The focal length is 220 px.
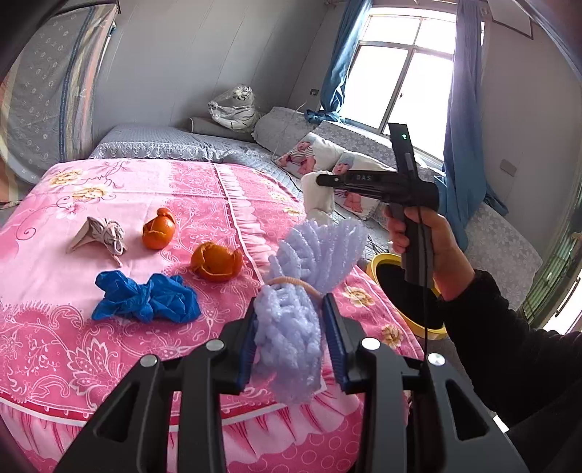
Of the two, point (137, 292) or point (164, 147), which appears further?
point (164, 147)

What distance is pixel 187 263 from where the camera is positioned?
279 millimetres

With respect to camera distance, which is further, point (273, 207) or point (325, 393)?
point (273, 207)

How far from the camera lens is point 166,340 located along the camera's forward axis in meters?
0.176

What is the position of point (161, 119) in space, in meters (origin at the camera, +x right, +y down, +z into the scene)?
(-1.333, -1.314, 1.725)

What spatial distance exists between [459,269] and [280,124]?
2.153m

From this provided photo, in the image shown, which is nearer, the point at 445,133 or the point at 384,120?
the point at 445,133

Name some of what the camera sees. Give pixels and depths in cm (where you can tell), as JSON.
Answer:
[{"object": "pink floral bedspread", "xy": [54, 283]}, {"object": "grey sofa", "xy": [502, 246]}, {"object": "open cup", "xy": [394, 292], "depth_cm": 57.4}, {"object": "tan rubber band", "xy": [291, 281]}]

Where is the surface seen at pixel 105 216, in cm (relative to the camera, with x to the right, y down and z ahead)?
(-31.2, -5.2, 27.6)

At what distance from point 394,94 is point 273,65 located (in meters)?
1.448

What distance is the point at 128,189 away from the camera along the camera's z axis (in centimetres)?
36.5

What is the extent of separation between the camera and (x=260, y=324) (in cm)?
9.5

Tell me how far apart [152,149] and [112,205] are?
1.138 meters

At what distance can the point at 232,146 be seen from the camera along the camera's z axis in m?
1.640

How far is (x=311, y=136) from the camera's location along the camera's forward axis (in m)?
1.551

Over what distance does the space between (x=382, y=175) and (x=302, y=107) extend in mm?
2356

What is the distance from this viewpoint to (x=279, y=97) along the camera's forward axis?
2.330 metres

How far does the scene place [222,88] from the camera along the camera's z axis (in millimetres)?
1890
